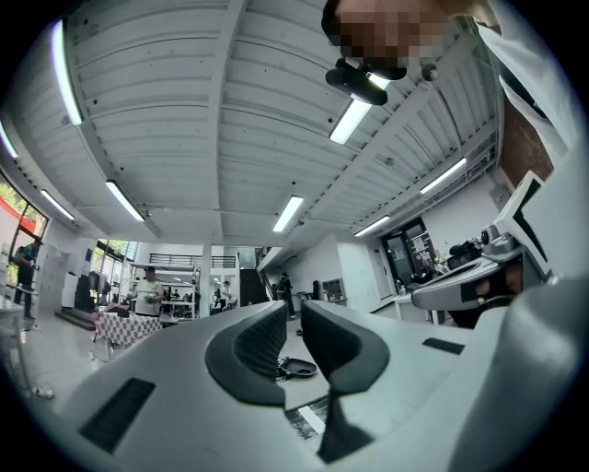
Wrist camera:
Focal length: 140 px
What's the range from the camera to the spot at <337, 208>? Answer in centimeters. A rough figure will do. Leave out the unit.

335

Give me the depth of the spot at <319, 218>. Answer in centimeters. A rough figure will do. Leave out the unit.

358

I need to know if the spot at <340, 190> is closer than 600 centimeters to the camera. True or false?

true

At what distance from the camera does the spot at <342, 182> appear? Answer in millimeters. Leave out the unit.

2321

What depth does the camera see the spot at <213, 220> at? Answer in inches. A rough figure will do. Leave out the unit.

115

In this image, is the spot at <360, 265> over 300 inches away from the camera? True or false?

false

